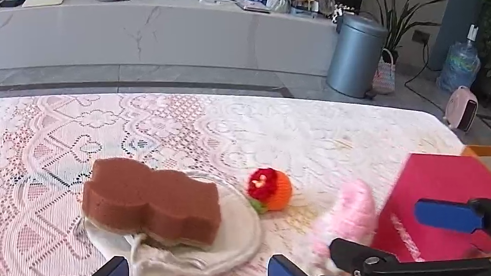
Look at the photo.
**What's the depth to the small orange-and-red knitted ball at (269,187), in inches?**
roughly 13.3 inches

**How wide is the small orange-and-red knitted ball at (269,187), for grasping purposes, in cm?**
roughly 4.5 centimetres

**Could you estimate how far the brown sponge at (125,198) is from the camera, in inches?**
roughly 11.1 inches

